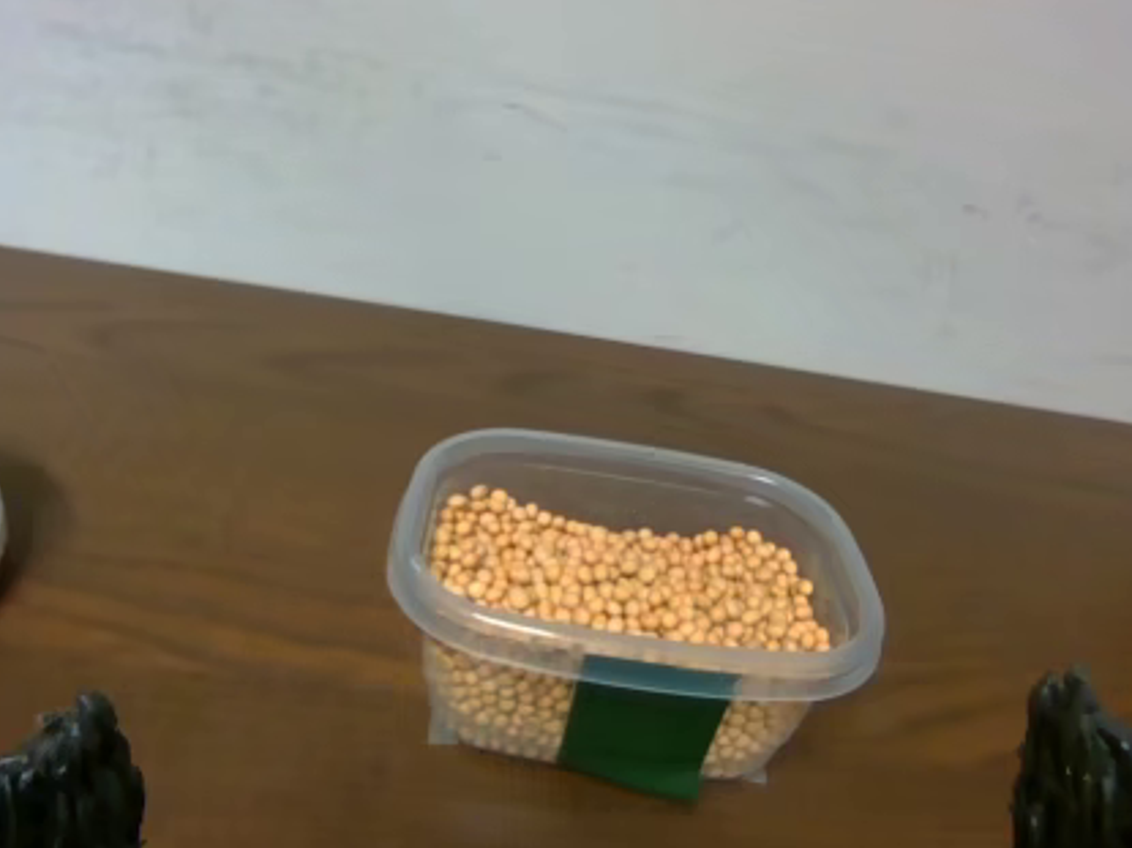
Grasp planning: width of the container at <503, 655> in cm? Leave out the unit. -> 15.2
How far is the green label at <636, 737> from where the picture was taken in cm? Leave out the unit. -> 27.8
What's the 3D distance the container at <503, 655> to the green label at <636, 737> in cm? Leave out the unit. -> 5.8
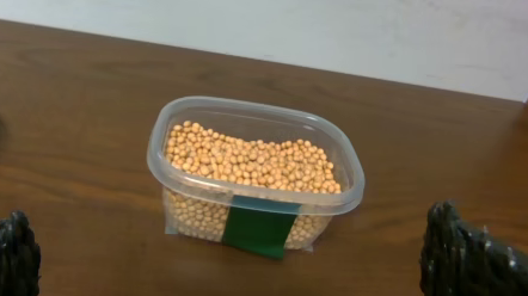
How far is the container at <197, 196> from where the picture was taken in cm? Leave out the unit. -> 25.2
